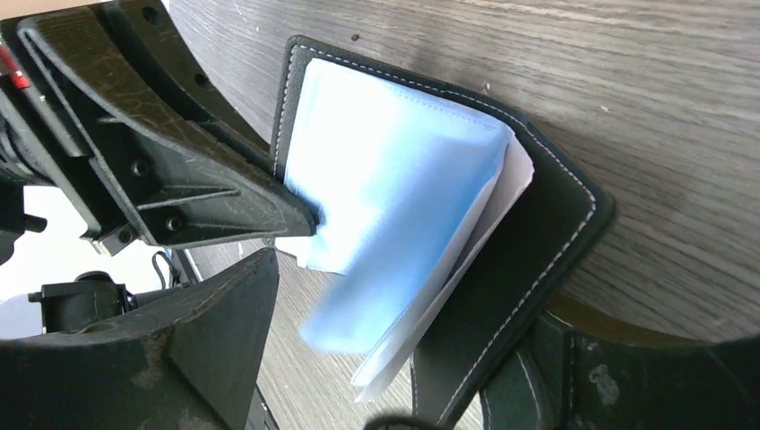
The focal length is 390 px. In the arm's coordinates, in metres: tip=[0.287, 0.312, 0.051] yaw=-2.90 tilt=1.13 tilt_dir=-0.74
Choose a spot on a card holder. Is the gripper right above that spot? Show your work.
Card holder: pixel (497, 306)
Where the gripper would land: (438, 252)
Offset right in the image ≈ 0.061 m
Offset up in the image ≈ -0.005 m
Image right, in the arm's axes = (cos(yaw), sin(yaw)) = (cos(-2.90), sin(-2.90)) = (-0.971, -0.239)
Image up, in the arm's axes = (-sin(yaw), cos(yaw)) = (0.239, -0.971)
Move = offset right × image right + offset up × image up = 0.061 × (-0.971, -0.239) + (-0.005) × (0.239, -0.971) = (-0.060, -0.010) m
Target = tip + move = (0.287, 0.312) + (-0.060, -0.010) = (0.227, 0.302) m
Distance to move = √((-0.060)² + (-0.010)²) = 0.061 m
Lined up (within 0.02 m)? 0.061 ≥ 0.02, so no
